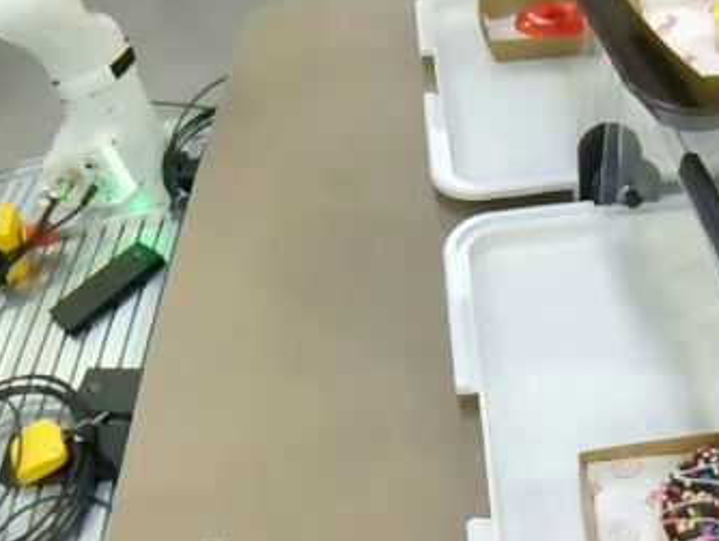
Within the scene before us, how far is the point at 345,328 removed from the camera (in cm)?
61.1

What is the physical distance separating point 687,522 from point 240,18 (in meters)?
3.208

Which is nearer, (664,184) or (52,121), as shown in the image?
(664,184)

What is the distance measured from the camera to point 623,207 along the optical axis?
2.003 feet

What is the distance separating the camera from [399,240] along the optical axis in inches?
26.59

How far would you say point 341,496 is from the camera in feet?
1.641

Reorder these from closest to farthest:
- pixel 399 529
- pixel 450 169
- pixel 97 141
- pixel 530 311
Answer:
1. pixel 399 529
2. pixel 530 311
3. pixel 450 169
4. pixel 97 141

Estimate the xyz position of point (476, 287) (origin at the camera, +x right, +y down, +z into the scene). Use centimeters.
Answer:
(9.0, 1.3, 59.5)

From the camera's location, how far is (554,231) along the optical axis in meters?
0.618

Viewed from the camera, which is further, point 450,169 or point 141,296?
point 141,296

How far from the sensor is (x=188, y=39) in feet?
10.514

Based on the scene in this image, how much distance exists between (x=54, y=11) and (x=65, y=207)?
0.933 ft

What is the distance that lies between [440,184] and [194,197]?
0.866 ft

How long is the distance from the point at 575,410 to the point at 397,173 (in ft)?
1.067

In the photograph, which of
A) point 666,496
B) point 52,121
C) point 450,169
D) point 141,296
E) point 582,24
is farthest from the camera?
point 52,121

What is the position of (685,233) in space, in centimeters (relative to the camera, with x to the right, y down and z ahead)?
(26.6, -3.4, 60.2)

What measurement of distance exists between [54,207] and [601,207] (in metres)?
0.732

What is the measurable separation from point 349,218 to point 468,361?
231mm

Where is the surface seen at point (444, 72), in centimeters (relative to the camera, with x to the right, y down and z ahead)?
(9.2, -22.2, 84.9)

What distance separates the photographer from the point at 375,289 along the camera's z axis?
63.7 cm

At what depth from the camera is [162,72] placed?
3019 millimetres

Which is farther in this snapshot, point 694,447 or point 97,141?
point 97,141

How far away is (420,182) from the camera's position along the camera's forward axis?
729mm
